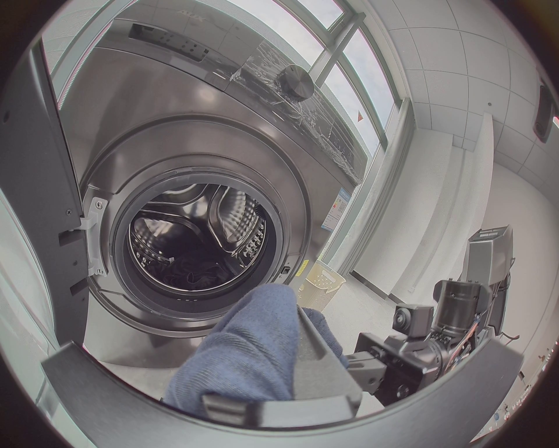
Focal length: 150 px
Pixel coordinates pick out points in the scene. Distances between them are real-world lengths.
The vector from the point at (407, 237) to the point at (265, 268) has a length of 238 cm.
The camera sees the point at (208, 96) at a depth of 14 cm.
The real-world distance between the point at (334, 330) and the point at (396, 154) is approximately 217 cm.
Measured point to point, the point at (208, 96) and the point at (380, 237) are 253 cm apart.
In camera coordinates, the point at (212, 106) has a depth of 15 cm.
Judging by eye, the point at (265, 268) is 34 cm from the camera.
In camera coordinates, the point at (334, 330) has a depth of 86 cm.
